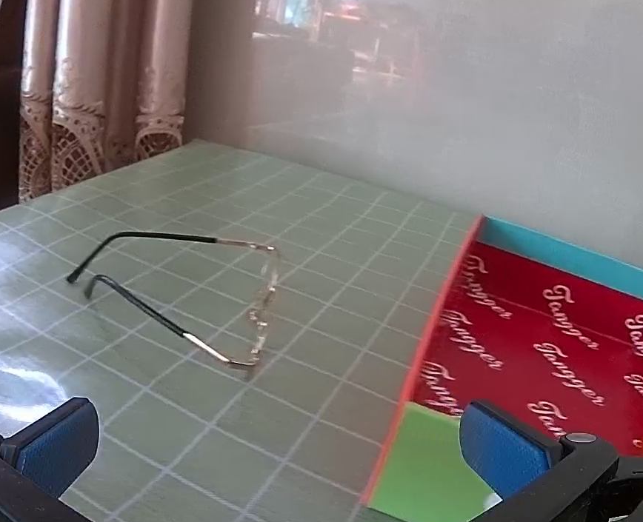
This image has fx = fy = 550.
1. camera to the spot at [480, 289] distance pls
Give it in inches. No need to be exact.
15 inches
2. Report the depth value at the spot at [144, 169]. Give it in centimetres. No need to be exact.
51 centimetres
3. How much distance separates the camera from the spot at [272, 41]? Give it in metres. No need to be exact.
0.63 metres
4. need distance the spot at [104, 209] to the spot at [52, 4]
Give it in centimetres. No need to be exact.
31 centimetres
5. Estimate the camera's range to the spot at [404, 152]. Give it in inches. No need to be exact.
24 inches
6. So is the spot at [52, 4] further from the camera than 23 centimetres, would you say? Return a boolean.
true
